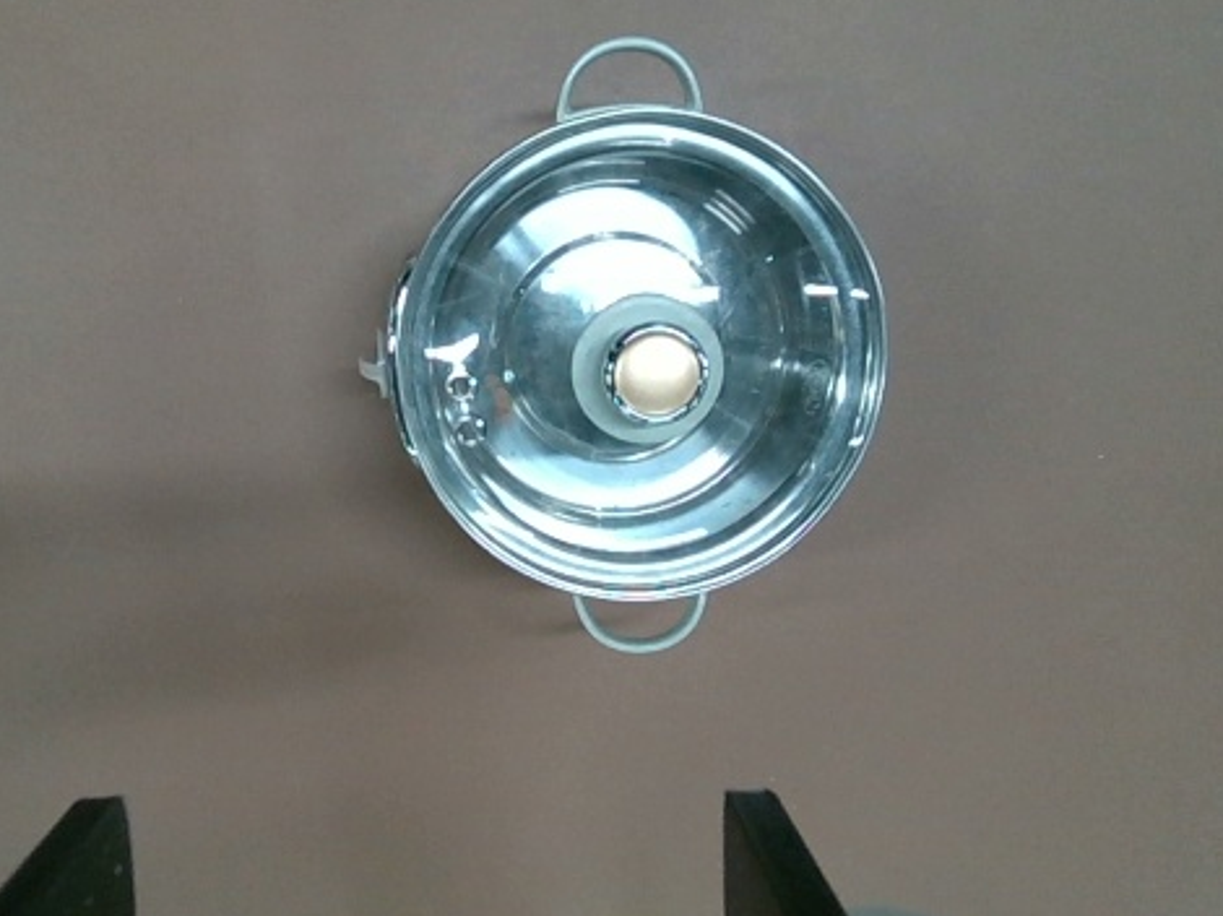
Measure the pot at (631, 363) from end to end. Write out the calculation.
Actual size ≈ 24.4 cm
Edges: (477, 538), (806, 169)
Apparent size = √((806 - 477)² + (538 - 169)²) = 494 px
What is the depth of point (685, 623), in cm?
61.5
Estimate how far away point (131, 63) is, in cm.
59.7
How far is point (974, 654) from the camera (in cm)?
65.5
